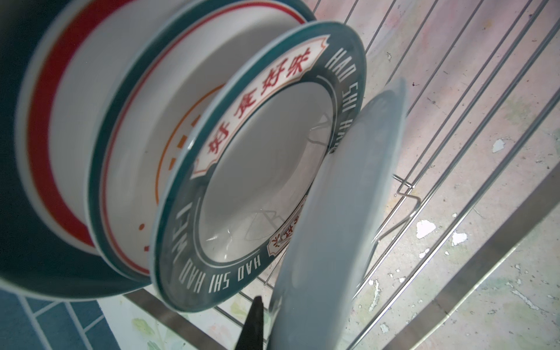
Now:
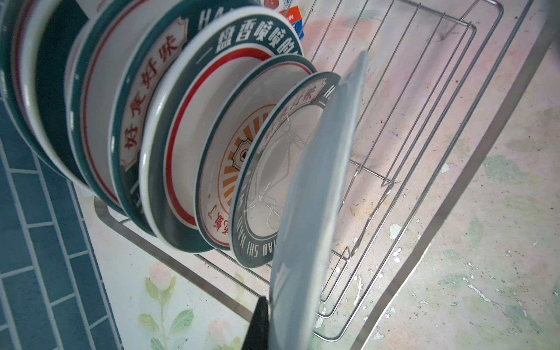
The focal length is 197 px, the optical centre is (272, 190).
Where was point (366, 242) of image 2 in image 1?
[387, 244]
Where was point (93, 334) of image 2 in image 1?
[89, 336]
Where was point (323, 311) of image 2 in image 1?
hidden
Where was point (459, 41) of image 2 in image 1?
out of view
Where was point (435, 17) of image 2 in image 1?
out of view
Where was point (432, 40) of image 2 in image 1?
out of view
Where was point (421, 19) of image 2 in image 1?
out of view
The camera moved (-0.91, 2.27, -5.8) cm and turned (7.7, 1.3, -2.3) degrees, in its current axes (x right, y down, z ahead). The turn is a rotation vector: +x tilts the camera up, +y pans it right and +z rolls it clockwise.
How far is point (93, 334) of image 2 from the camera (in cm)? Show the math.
Match in image 1: (89, 336)
Lens distortion: small, but non-square pixels can throw off triangulation
Depth by eye ≈ 35.6 cm
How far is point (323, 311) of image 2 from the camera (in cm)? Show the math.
Match in image 1: hidden, so can't triangulate
Depth by eye ≈ 29.1 cm
